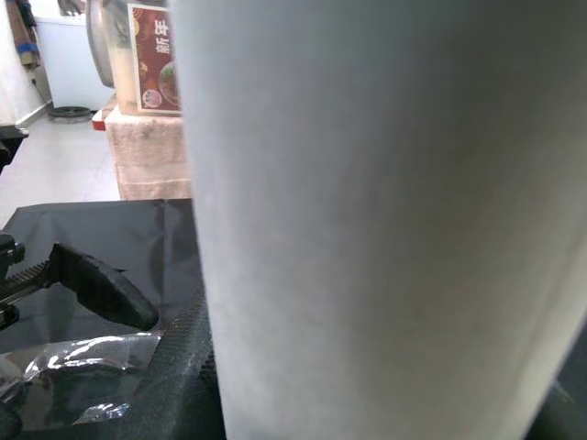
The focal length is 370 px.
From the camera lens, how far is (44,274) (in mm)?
201

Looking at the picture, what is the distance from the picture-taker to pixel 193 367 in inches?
2.56

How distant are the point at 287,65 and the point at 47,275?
0.211m

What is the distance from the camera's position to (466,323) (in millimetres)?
53

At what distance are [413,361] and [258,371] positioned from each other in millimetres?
25

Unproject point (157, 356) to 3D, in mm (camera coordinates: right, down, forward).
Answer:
(-24, 25, 68)

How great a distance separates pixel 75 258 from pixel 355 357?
19.0 centimetres

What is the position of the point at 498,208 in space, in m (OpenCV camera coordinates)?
(0.026, -0.002, 0.046)

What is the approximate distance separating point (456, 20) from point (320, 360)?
49 millimetres

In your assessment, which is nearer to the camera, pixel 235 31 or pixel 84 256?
pixel 235 31

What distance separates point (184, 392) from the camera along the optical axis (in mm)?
62

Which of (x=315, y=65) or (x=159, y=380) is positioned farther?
(x=159, y=380)

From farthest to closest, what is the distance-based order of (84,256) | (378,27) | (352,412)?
1. (84,256)
2. (352,412)
3. (378,27)

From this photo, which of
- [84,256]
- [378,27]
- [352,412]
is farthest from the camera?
[84,256]

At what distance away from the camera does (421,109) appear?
0.138 ft

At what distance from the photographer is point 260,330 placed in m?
0.059

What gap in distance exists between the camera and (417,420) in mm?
61

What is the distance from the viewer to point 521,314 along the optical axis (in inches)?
2.12

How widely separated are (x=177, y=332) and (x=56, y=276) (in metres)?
0.174

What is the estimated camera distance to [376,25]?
0.129ft

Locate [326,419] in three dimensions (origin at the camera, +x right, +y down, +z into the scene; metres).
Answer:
(0.006, 0.033, 0.062)

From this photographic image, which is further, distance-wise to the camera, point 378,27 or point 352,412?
point 352,412
